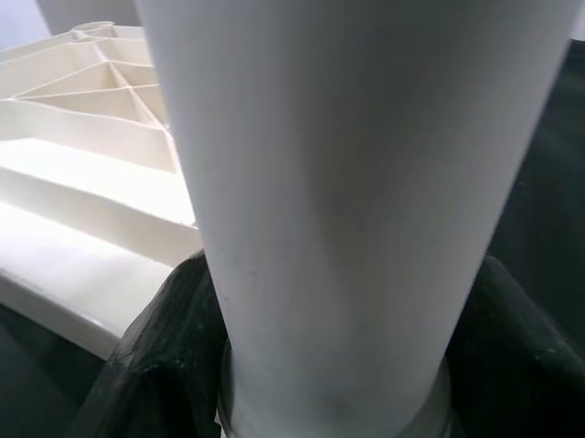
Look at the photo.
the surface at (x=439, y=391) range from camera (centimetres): 6.3
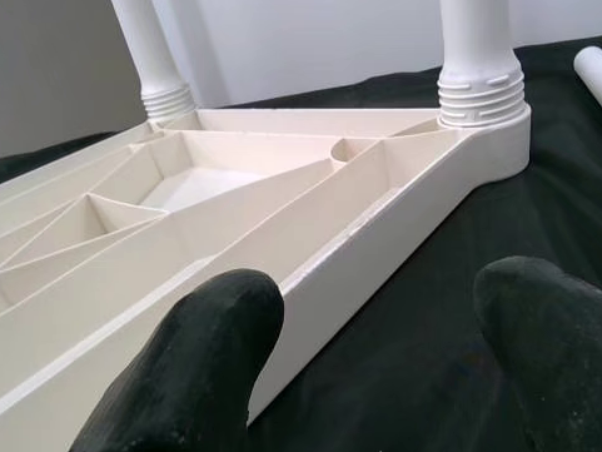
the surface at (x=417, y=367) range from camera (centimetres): 17.8
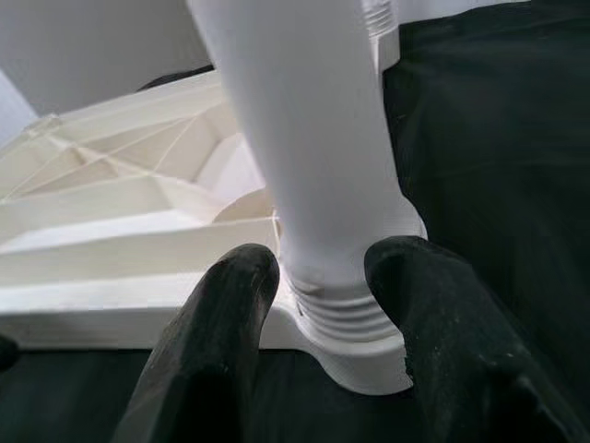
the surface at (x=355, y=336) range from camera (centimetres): 12.2
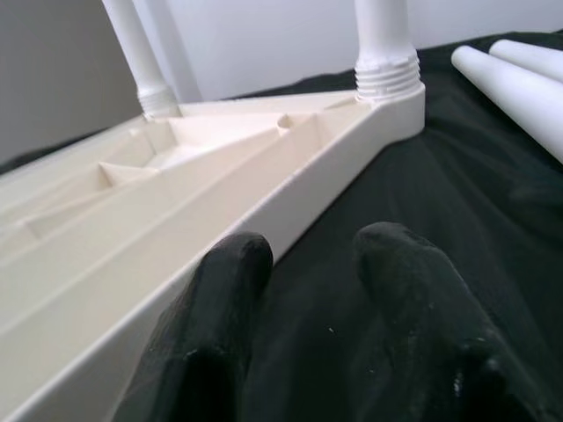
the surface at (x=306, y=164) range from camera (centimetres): 18.6
